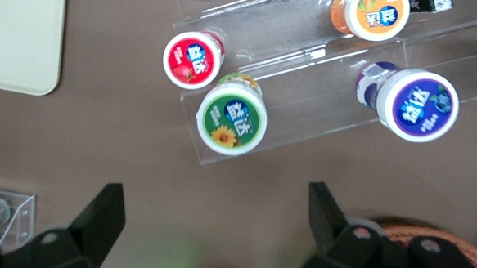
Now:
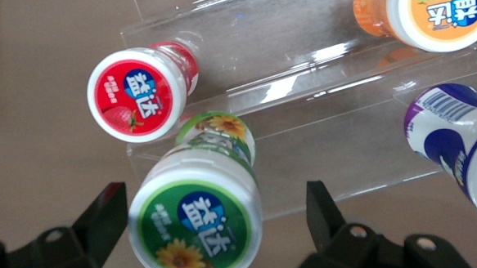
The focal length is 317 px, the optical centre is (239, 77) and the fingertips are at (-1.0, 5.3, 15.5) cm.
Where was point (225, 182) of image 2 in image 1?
[249, 95]
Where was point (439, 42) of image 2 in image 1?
[373, 35]
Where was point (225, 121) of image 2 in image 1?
[245, 78]
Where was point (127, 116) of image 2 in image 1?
[186, 72]
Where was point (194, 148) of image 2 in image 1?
[231, 82]
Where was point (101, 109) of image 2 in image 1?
[171, 67]
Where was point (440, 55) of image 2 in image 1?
[378, 44]
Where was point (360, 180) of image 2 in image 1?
[327, 124]
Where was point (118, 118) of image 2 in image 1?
[180, 73]
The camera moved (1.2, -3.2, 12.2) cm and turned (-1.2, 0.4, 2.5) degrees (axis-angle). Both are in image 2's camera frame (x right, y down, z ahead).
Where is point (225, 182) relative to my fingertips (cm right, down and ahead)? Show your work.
Same point in image 1: (249, 95)
Lens distortion: small
Without the rotation = (249, 95) rotated by (1.2, -0.4, -2.5) degrees = (247, 88)
Shift in y = 88 - 182 = -94 px
Pixels from centre = 88 - 77 = 11 px
Depth = (focal length × move down - pixels from centre × move ahead) / shift = (317 × (-3.2) - 11 × 12.2) / (-94) = (-1014.4 - 134.2) / (-94) = -1148.6 / (-94) = 12.2 cm
Right of the camera = (x - centre x) × depth / focal length = (225 - 239) × 12.2 / 317 = -0.5 cm
Down from the camera = (y - centre y) × depth / focal length = (182 - 77) × 12.2 / 317 = 4.0 cm
From the fingertips = (right, down, depth) - fingertips = (-0.5, 4.0, 12.2) - (-1.0, 5.3, 15.5) = (0.5, -1.3, -3.3) cm
Between the fingers? maybe
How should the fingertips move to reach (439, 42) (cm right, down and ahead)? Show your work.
Same point in image 1: (373, 35)
Lens distortion: small
Without the rotation = (373, 35) rotated by (1.2, -0.4, -2.5) degrees = (369, 23)
Shift in x = 369 - 439 = -70 px
Pixels from centre = 369 - 239 = 130 px
Depth = (focal length × move right - pixels from centre × move ahead) / shift = (317 × 1.2 - 130 × 12.2) / (-70) = (380.4 - 1586) / (-70) = -1205.6 / (-70) = 17.2 cm
Right of the camera ≈ 11.0 cm
Down from the camera ≈ -1.9 cm
From the fingertips = (right, down, depth) - fingertips = (11.0, -1.9, 17.2) - (-1.0, 5.3, 15.5) = (12.0, -7.2, 1.7) cm
Between the fingers? no
